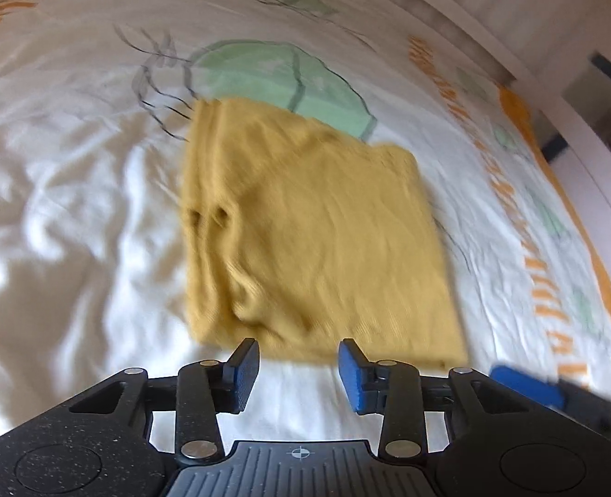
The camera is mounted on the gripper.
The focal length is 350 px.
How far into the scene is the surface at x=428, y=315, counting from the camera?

It's about 0.232 m away.

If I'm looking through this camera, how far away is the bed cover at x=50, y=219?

Looks like 0.157 m.

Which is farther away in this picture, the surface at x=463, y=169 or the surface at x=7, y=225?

The surface at x=463, y=169 lies farther out.

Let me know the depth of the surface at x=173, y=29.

Estimated at 0.348 m.

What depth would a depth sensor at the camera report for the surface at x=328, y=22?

Estimated at 0.618 m.

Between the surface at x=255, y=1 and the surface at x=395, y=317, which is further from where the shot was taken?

The surface at x=255, y=1 is deeper.

